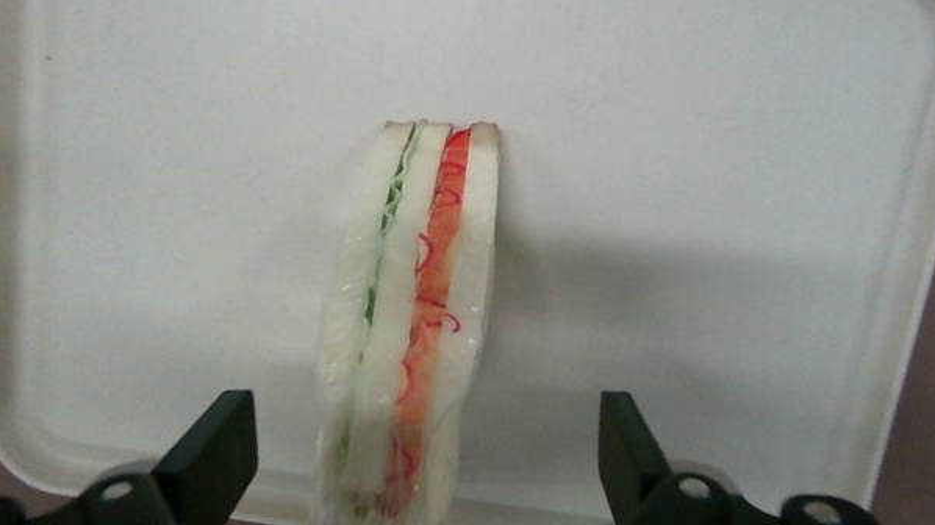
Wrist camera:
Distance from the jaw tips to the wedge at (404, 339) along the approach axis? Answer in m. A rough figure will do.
0.02m.
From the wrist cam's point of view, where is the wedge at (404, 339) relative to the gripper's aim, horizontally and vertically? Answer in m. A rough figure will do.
Left by 0.01m, up by 0.01m.
